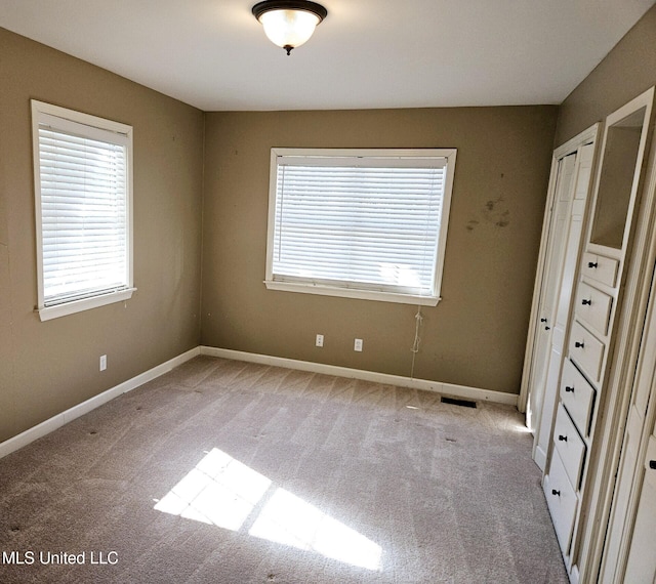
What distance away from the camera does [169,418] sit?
3.16 m

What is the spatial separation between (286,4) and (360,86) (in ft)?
4.27

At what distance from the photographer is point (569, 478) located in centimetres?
210

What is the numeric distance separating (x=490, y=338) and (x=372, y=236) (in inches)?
53.7

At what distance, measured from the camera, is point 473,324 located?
149 inches

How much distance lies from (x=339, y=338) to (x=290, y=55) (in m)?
2.47

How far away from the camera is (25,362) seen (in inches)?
106

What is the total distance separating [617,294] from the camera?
5.73 ft

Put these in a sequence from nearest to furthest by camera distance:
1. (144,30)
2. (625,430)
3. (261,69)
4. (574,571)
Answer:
(625,430)
(574,571)
(144,30)
(261,69)

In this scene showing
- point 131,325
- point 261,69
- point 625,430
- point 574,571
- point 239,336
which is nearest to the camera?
point 625,430

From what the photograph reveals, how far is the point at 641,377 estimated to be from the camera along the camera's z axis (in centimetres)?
151

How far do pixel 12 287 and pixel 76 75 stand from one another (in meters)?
1.42

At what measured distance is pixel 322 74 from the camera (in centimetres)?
288

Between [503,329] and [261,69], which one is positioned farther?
[503,329]

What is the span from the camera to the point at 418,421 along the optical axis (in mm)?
3377

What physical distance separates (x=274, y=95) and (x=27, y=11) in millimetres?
1747

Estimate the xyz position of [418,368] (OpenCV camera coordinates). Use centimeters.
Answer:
(83, 70, 399)

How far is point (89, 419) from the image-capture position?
10.1ft

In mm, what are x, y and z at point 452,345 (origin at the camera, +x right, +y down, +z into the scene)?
(1108, 479, 3869)

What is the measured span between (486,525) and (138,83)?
376 centimetres

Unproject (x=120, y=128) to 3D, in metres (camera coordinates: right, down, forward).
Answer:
(-1.53, -1.21, 3.21)

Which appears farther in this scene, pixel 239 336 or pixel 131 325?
pixel 239 336

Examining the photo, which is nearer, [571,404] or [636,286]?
[636,286]
